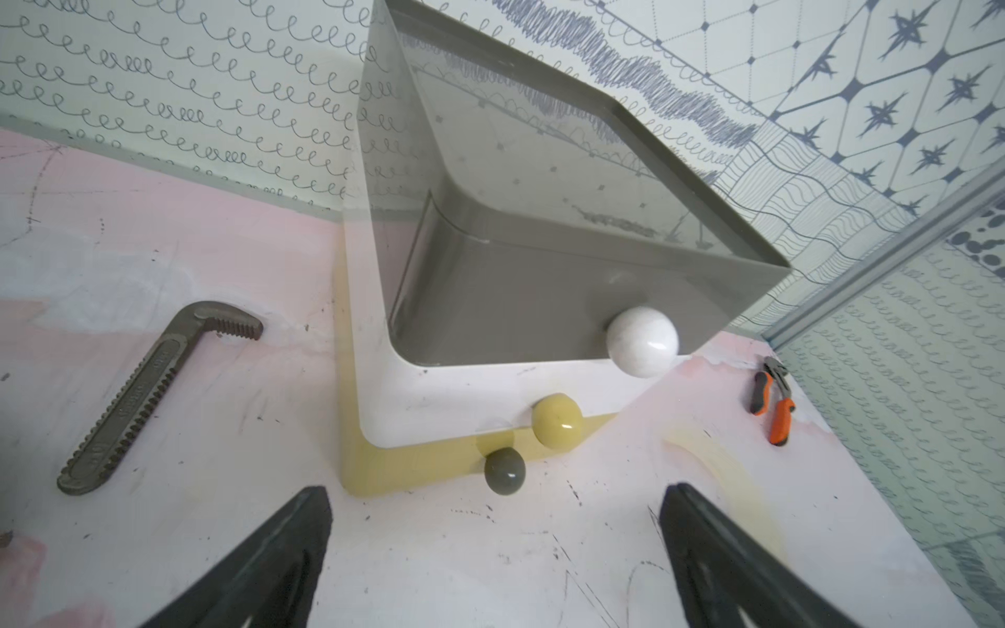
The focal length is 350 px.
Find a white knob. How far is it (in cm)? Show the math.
Pixel: (644, 343)
Edge pixels: (609, 353), (676, 331)
Span in pixels = √((676 − 609)² + (353 − 331)²) = 71 px
Physical span ≈ 2.8 cm
Depth = focal length × physical span / span in pixels = 350 × 2.8 / 71 = 13.8 cm
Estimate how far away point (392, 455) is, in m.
0.19
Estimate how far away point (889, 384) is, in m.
0.56
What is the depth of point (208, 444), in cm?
21.4
